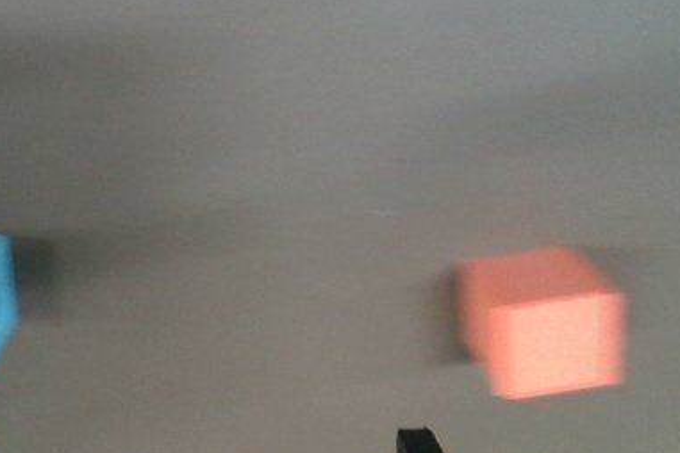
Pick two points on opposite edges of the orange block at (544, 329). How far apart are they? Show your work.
Actual size ≈ 8.4 cm
Opposite edges: (532, 250), (554, 393)
Size in pixels = √((554 - 532)² + (393 - 250)²) = 145 px
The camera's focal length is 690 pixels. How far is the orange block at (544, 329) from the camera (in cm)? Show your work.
Depth = focal length × actual size / size in pixels = 690 × 8.4 / 145 = 40.0 cm
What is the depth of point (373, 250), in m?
0.422
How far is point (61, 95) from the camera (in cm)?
38.7
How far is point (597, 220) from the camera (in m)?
0.416
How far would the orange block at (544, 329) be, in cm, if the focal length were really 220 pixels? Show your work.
Depth = focal length × actual size / size in pixels = 220 × 8.4 / 145 = 12.7 cm
